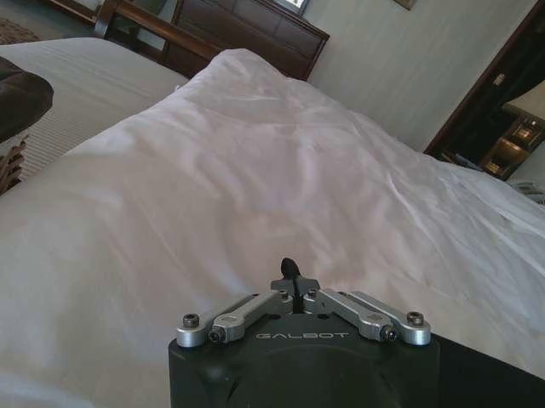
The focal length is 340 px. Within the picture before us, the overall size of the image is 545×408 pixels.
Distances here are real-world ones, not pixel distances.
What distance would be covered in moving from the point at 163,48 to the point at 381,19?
190.9cm

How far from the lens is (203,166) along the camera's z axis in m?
0.345

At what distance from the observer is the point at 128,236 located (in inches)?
7.71

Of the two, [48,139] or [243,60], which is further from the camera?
[243,60]

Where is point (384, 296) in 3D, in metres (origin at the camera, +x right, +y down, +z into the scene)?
(0.110, 0.088, 0.333)

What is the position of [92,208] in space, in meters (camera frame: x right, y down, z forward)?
(-0.109, 0.000, 0.201)

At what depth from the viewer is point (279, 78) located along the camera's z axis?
115.7 centimetres

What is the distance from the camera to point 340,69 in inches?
125.14

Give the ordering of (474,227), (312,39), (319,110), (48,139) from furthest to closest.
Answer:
(312,39) → (319,110) → (474,227) → (48,139)

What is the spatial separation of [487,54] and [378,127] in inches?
100.37

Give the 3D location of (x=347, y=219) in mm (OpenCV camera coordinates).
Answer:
(100, 16, 455)

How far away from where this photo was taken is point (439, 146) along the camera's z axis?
11.135 feet

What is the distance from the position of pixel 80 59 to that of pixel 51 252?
3.293 ft

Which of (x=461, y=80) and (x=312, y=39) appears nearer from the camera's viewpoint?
(x=312, y=39)

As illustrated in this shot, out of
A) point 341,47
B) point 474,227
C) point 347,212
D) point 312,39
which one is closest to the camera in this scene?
point 347,212

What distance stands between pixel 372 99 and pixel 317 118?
107.07 inches

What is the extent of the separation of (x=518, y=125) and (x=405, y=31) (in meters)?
1.342

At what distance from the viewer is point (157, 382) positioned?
0.144 m

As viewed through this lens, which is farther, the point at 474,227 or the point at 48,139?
the point at 474,227

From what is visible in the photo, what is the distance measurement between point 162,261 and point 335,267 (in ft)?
0.643

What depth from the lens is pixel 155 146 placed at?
0.330 metres

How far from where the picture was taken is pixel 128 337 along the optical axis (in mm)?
149

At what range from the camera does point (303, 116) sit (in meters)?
0.827
